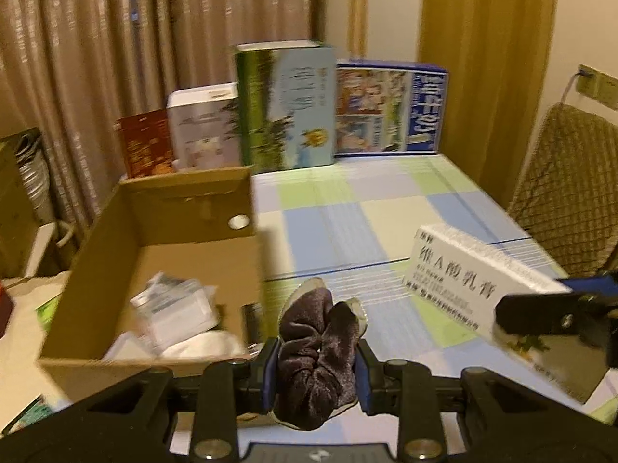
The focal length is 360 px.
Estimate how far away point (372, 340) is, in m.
0.445
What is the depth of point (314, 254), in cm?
57.3
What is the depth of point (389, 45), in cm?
91.6
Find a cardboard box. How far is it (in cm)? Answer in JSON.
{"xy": [177, 224], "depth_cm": 55.4}
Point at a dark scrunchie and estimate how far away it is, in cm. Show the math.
Pixel: (318, 332)
Edge pixels: (313, 429), (322, 287)
Apparent size = sqrt((322 - 313)**2 + (429 - 287)**2) = 142 px
Real size ~ 5.8 cm
Depth = focal length * real size / apparent size = 360 * 5.8 / 142 = 14.7 cm
